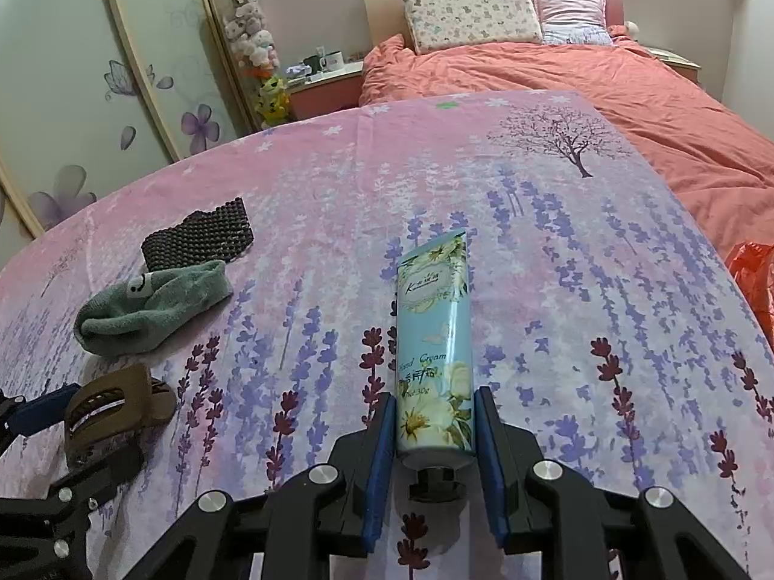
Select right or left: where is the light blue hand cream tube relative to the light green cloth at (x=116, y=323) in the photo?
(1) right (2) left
(1)
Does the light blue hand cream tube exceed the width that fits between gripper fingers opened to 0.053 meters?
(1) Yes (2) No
(2)
